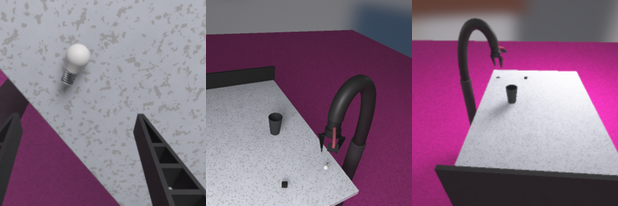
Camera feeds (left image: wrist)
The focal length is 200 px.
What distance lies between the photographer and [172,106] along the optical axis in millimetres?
247

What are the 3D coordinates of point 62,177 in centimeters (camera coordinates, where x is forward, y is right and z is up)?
(148.6, -30.3, -55.8)

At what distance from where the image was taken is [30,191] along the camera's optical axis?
153.8 centimetres

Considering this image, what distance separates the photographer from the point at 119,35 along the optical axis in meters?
0.201

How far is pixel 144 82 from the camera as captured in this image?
0.229m

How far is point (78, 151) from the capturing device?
10.61 inches

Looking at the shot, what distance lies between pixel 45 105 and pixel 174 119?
0.157 meters

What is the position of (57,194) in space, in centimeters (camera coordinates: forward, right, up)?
(157.5, -36.7, -72.9)

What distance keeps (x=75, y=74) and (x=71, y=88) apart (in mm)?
30

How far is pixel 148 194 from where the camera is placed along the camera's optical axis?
324 mm

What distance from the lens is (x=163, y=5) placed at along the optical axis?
0.192m

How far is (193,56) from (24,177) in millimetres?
1537

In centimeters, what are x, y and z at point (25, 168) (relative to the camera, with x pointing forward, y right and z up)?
(141.3, -56.1, -47.4)

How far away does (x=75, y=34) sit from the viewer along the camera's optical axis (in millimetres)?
196

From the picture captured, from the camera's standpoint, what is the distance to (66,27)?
192 millimetres

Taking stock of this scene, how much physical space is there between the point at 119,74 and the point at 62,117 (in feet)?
0.280
